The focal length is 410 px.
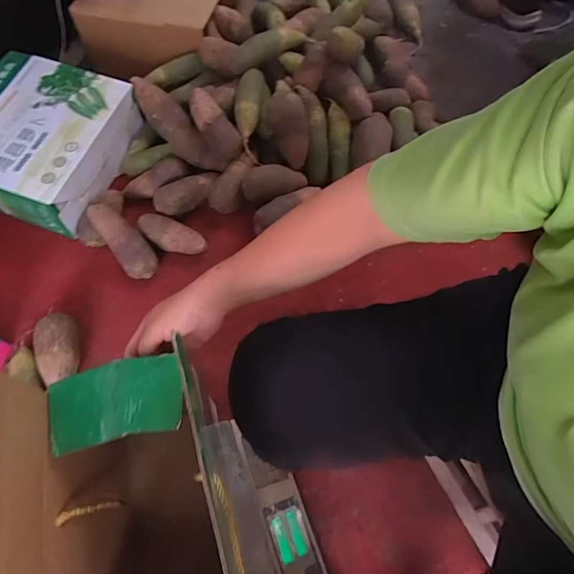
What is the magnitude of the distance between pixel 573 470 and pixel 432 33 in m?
1.28

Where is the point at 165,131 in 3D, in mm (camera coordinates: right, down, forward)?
(-289, -369, 924)

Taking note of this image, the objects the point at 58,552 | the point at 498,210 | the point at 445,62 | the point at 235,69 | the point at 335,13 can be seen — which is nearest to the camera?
the point at 498,210

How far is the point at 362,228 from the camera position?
14.79 inches

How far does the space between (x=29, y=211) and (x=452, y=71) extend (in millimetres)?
1113

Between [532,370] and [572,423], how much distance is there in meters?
0.04

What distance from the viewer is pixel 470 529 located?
671 mm

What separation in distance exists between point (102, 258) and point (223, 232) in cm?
26.9

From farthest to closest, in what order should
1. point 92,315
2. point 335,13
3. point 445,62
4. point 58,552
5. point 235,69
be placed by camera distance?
1. point 445,62
2. point 335,13
3. point 235,69
4. point 92,315
5. point 58,552

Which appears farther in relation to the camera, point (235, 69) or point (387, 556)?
point (235, 69)

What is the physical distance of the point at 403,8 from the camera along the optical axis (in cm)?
118.7

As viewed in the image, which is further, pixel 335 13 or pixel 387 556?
pixel 335 13

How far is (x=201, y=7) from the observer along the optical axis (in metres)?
1.10

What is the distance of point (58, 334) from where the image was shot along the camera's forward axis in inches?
27.84

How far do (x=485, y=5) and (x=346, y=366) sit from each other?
132.2 centimetres

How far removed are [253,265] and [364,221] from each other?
4.47 inches

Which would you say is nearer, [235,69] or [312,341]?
[312,341]

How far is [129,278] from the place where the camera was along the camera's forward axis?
2.733ft

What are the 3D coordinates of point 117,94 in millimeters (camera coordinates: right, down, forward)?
(-387, -439, 876)

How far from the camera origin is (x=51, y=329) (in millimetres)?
706

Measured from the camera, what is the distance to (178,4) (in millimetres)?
1076

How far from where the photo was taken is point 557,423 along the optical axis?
0.28 m

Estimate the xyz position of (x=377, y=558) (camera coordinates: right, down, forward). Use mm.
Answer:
(133, 410, 648)
